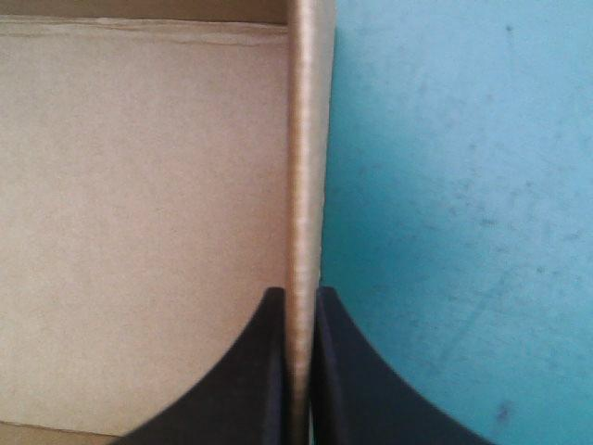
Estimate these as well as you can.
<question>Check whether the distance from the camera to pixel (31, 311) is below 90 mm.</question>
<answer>No</answer>
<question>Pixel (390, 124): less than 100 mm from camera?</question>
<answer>No</answer>
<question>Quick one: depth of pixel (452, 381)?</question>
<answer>186 mm</answer>
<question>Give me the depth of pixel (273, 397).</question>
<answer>72 mm</answer>
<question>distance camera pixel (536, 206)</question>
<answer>172 mm</answer>
